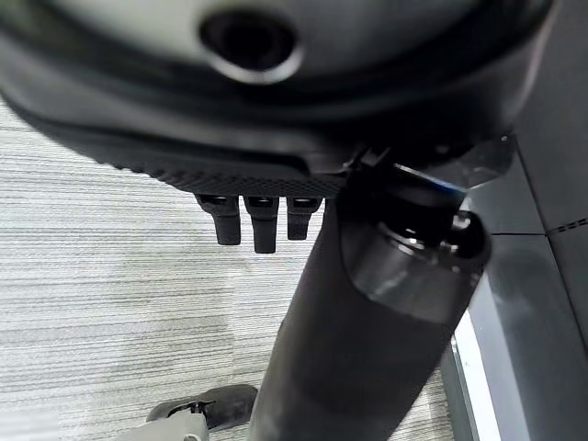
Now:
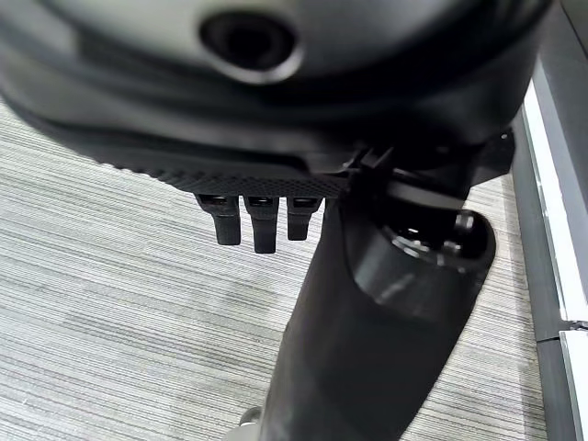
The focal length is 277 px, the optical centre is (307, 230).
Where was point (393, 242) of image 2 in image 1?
moved
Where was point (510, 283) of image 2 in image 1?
hidden
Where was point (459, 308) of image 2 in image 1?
on the gripper
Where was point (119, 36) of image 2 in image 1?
on the gripper
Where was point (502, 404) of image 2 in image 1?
hidden
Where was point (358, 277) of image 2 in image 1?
moved
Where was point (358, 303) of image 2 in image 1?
on the gripper
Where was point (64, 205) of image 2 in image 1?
out of view
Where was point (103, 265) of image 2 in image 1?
out of view
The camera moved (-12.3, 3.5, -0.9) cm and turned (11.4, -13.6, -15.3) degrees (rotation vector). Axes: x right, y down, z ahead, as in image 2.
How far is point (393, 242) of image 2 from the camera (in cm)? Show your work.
Match in image 1: it moved, so can't triangulate
Depth by eye ≈ 8.1 cm
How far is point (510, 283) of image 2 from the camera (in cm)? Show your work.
Match in image 1: hidden, so can't triangulate
Depth by eye ≈ 68.4 cm
